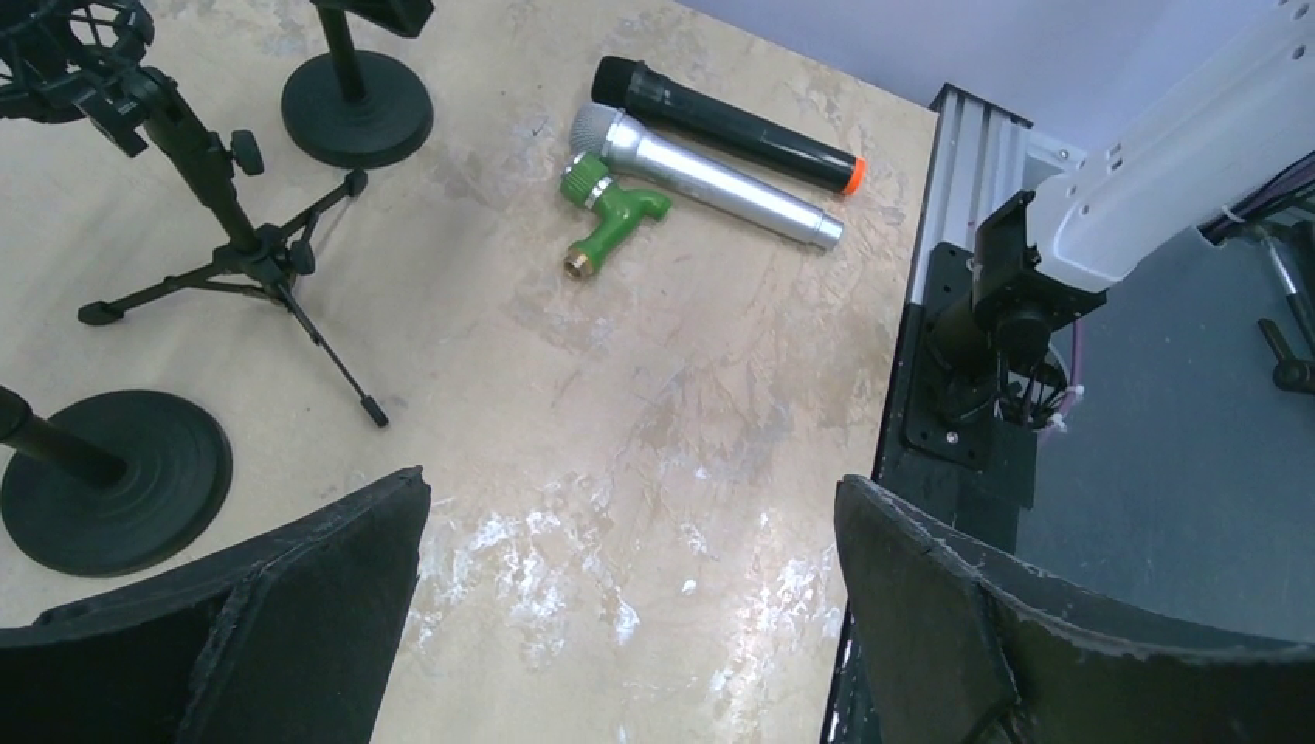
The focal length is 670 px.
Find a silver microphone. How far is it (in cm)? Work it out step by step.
Position in the image: (706, 179)
Endpoints: (573, 122), (841, 232)
Apparent span = sqrt((841 - 573)**2 + (232 - 122)**2) = 290 px
Real span ~ 23.3 cm
Distance from the camera = focal length * real span / apparent span = 670 * 23.3 / 290 = 53.8 cm
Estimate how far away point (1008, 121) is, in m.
0.68
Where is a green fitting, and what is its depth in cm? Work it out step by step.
Position in the image: (608, 210)
Endpoints: (566, 172), (622, 240)
Apparent span = sqrt((622 - 566)**2 + (240 - 172)**2) = 88 px
Real span ~ 6.7 cm
Distance from the camera = focal length * real span / apparent span = 670 * 6.7 / 88 = 51.0 cm
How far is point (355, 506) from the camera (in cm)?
11.6
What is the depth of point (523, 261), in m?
0.51
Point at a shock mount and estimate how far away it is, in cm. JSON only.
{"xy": [112, 106], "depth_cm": 27.2}
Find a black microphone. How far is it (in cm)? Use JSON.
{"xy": [723, 126], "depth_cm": 56.0}
